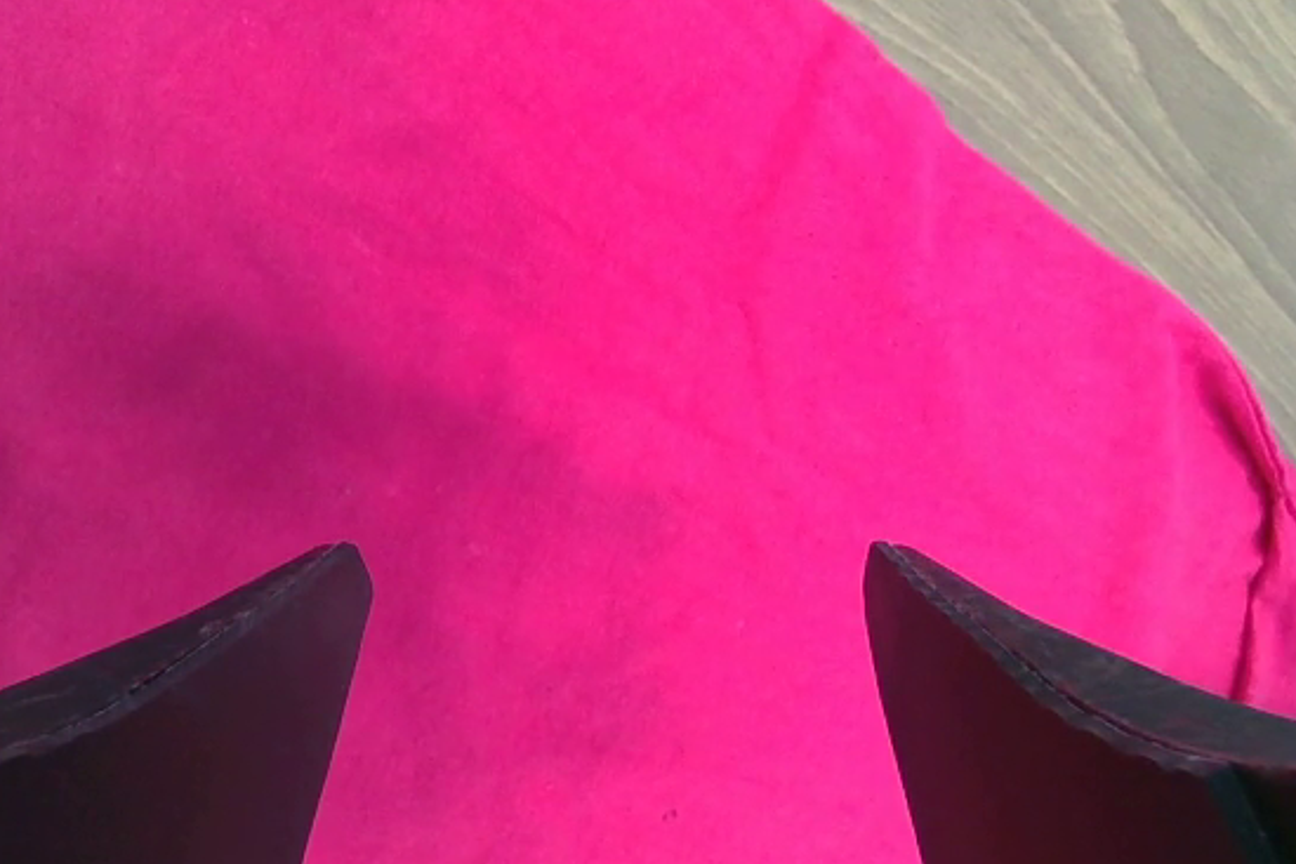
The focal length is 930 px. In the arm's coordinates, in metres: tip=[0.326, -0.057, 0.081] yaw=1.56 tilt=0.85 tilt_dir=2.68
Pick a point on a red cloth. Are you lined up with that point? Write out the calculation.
Red cloth: pixel (479, 231)
Going straight down, the gripper lands at: (491, 497)
Gap right in the picture ≈ -0.002 m
Gap up in the picture ≈ 0.059 m
Picture right, in the arm's axes = (cos(yaw), sin(yaw)) = (cos(1.56), sin(1.56)) = (0.011, 1.000)
Picture up, in the arm's axes = (-sin(yaw), cos(yaw)) = (-1.000, 0.011)
Move = gap right * picture right + gap up * picture up = -0.002 * (0.011, 1.000) + 0.059 * (-1.000, 0.011) = (-0.059, -0.001) m
New position = tip + move = (0.326, -0.057) + (-0.059, -0.001) = (0.267, -0.058) m
Distance to move = sqrt((-0.059)^2 + (-0.001)^2) = 0.059 m
Lined up (within 0.02 m)? 0.059 >= 0.02, so no
